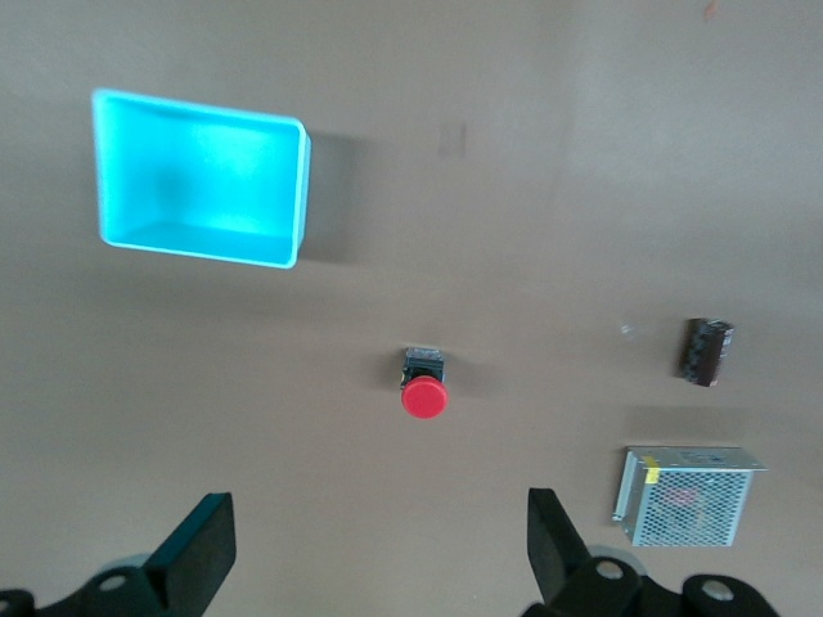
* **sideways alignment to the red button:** 2cm to the right
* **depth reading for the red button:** 42cm
